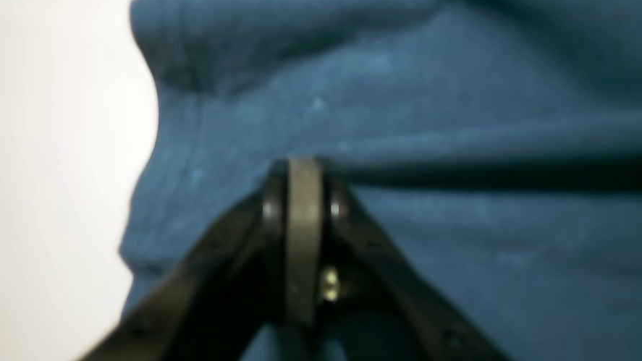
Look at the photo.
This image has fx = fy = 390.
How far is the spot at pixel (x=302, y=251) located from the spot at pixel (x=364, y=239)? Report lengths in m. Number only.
0.016
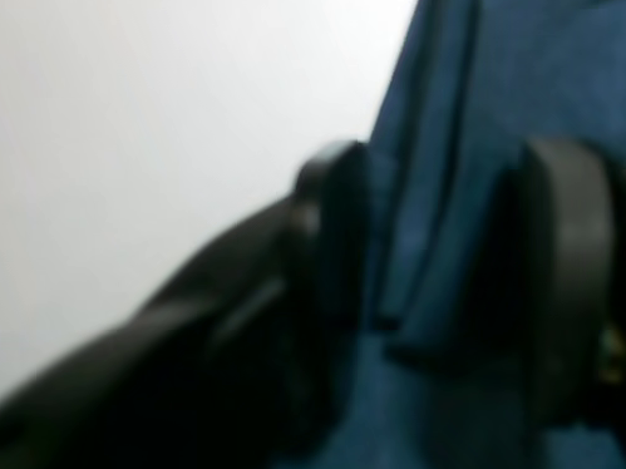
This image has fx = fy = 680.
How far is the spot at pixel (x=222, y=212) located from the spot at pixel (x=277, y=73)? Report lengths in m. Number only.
0.026
